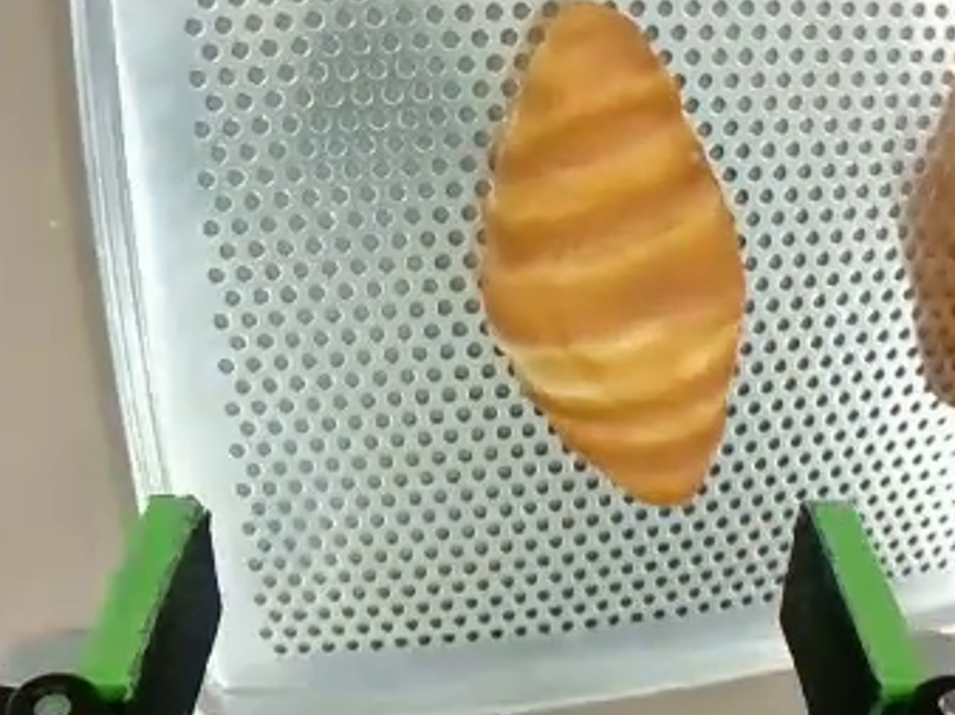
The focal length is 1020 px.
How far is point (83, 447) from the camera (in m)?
0.294
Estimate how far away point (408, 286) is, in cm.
29.4
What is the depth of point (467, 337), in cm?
29.9
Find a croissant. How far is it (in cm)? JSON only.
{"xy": [608, 261], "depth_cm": 25.1}
